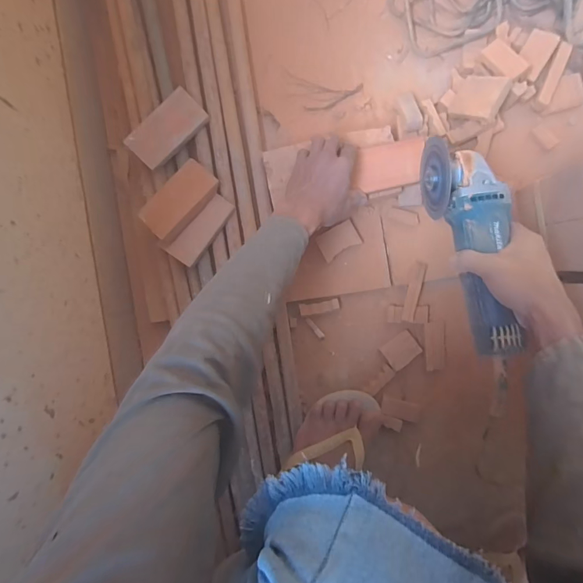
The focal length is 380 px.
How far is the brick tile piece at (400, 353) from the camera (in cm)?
59.9
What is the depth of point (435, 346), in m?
0.588
